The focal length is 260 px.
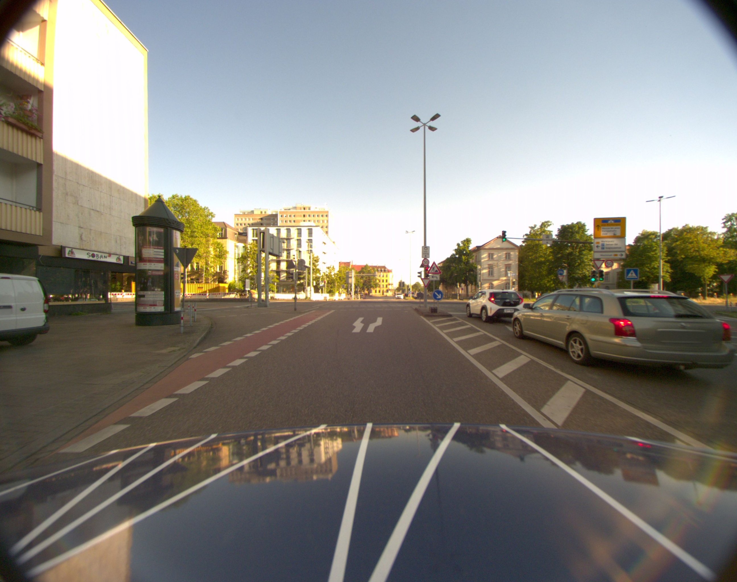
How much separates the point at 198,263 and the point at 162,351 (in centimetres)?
6447

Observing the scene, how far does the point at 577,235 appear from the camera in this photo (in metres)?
52.2

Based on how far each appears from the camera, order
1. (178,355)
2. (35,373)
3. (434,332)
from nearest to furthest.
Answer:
(35,373) < (178,355) < (434,332)

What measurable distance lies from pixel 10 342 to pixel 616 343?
1224 centimetres

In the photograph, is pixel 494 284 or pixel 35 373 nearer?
pixel 35 373

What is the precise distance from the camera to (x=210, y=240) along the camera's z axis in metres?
54.0

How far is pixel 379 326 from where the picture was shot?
11049 millimetres

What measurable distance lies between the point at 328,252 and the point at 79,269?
65417mm

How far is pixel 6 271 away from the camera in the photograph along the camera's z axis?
9692 millimetres

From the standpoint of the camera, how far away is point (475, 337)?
846 centimetres

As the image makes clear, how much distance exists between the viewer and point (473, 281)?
6496 centimetres

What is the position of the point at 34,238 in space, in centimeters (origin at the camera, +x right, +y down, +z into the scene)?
(-1251, -208, 965)

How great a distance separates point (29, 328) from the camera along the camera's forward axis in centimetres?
623

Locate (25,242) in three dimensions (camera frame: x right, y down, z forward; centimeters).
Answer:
(-1248, -186, 938)

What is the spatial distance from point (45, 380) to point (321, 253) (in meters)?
65.1

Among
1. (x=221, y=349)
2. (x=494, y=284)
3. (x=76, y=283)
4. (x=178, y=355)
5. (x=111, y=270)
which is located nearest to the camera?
(x=178, y=355)

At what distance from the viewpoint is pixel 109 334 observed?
9.15 m

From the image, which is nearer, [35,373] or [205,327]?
[35,373]

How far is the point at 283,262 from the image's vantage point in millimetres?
66485

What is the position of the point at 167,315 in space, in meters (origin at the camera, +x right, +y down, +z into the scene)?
(-8.32, 0.89, 10.66)

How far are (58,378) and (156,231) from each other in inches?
288

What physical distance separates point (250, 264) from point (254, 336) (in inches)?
2093

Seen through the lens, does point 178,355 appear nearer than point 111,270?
Yes
